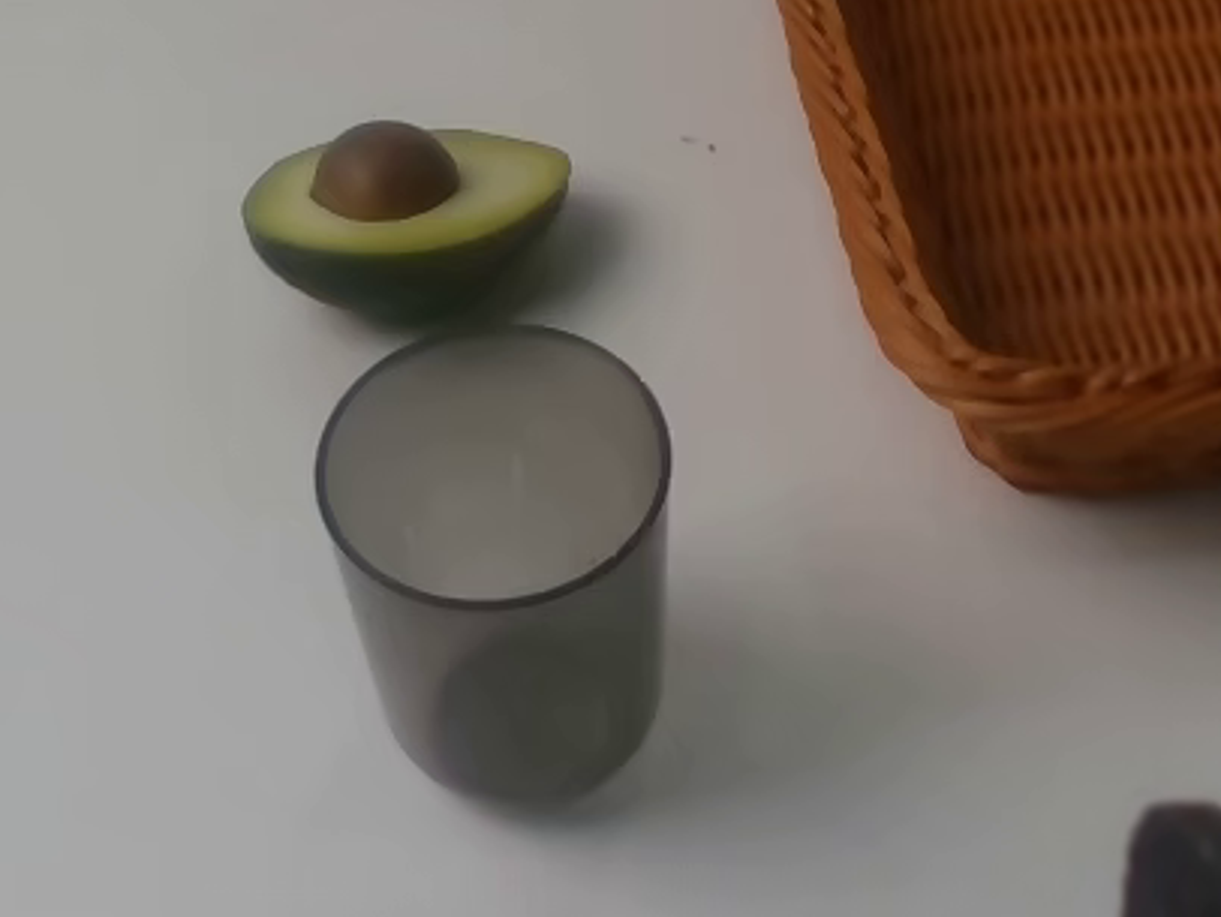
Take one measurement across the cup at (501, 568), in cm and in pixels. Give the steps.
True size: about 5.4 cm
Endpoints: (341, 568), (666, 568)
Size in the image = 666 - 341 = 325 px
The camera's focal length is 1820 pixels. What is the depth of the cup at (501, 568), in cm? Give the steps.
Distance = focal length * true size / size in the image = 1820 * 5.4 / 325 = 30.2 cm
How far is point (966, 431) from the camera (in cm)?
38.4
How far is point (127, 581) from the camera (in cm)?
39.3
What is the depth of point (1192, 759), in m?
0.34
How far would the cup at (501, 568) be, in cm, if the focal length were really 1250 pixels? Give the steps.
Distance = focal length * true size / size in the image = 1250 * 5.4 / 325 = 20.8 cm
